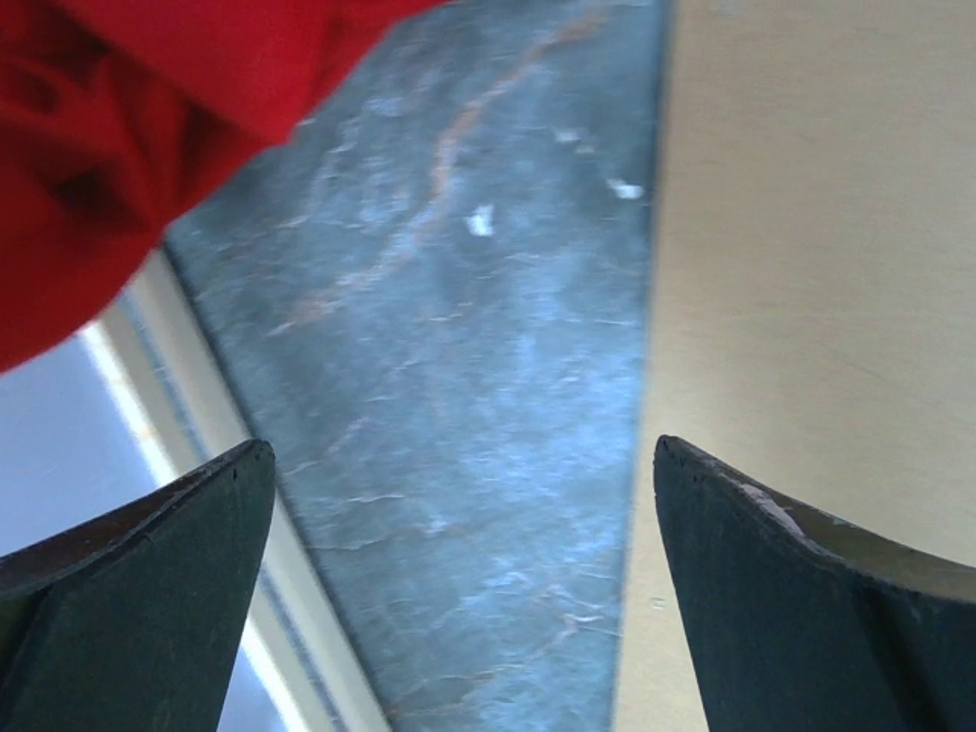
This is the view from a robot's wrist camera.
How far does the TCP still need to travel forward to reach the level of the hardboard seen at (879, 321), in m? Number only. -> 0.049
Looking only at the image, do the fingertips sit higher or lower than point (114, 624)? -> higher
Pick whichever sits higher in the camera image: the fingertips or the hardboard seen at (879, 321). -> the hardboard seen at (879, 321)
